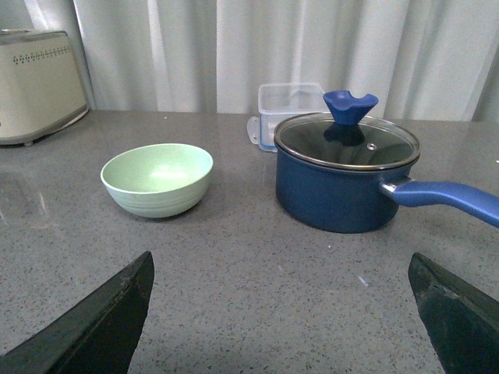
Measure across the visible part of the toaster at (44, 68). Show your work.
Real span ≈ 21.0 cm
Opposite edges: (44, 31), (44, 135)
Span in the image = 135 − 31 = 104 px
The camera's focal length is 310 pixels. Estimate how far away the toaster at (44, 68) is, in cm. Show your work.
Depth = focal length × real span / span in the image = 310 × 21.0 / 104 = 62.6 cm
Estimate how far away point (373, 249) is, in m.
0.334
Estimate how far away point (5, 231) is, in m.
0.363
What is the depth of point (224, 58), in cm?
69.2
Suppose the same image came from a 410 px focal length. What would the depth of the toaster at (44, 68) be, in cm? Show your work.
Depth = focal length × real span / span in the image = 410 × 21.0 / 104 = 82.8 cm
